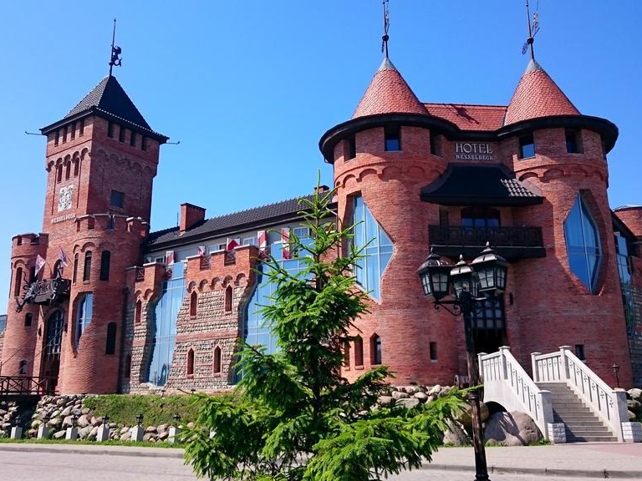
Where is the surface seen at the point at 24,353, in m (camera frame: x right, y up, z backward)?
(-17.72, -6.77, -37.35)

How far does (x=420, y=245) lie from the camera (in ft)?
80.8

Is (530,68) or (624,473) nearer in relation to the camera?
(624,473)

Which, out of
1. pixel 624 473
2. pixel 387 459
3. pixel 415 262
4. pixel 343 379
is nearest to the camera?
pixel 387 459

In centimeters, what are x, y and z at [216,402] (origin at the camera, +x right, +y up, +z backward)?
(-143, -220, -853)

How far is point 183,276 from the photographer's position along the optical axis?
33.6 metres

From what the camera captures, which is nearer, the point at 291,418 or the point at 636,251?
the point at 291,418

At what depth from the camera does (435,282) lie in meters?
10.3

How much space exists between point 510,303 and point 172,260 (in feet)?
61.3

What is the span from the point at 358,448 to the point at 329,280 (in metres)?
3.02

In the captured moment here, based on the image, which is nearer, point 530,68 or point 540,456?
point 540,456

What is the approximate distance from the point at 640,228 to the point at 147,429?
2927cm

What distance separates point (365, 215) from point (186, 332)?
40.5ft

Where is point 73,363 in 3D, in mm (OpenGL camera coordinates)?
(-13210, -6593, -33449)

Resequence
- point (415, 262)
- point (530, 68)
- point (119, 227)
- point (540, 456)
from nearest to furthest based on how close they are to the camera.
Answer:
point (540, 456) < point (415, 262) < point (530, 68) < point (119, 227)

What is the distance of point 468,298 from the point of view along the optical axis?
979cm

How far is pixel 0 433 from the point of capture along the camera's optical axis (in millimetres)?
32641

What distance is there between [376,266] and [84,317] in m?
18.1

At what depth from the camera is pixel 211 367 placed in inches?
1210

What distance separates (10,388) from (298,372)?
33.0m

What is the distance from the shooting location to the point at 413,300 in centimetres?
2390

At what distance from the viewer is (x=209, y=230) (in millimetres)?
34874

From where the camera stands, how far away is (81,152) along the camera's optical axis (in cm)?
3780
